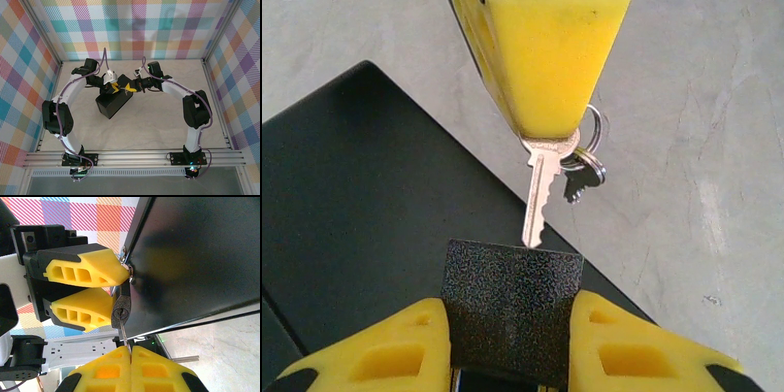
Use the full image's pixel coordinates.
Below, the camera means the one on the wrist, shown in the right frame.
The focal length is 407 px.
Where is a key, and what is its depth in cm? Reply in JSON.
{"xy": [538, 195], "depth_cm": 9.9}
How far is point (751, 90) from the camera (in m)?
0.36
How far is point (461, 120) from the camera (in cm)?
34.4
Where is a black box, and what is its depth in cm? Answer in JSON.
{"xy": [327, 231], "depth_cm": 11.5}
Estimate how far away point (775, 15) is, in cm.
39.8
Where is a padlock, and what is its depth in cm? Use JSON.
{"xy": [511, 278], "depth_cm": 8.8}
